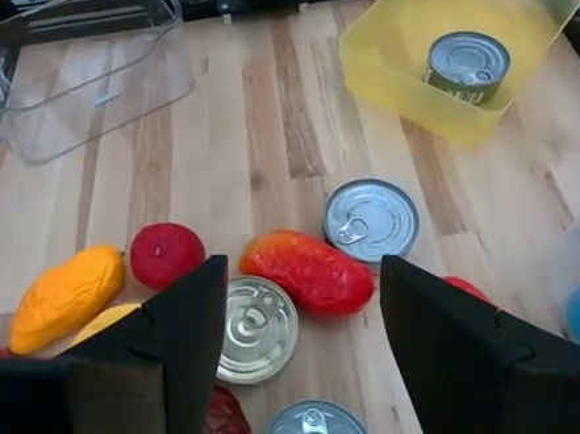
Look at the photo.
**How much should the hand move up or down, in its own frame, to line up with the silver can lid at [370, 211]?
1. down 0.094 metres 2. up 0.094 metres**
1.

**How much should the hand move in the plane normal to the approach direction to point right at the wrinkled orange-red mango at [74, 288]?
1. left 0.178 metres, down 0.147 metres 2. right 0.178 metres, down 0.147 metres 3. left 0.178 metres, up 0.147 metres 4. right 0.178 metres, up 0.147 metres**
1.

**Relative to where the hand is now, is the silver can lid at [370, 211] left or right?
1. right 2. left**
1.

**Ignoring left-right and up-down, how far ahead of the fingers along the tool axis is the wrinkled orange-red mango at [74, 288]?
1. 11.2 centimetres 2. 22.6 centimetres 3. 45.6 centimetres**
2.

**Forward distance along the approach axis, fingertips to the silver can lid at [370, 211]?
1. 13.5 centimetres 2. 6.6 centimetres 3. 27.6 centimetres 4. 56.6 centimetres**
3.

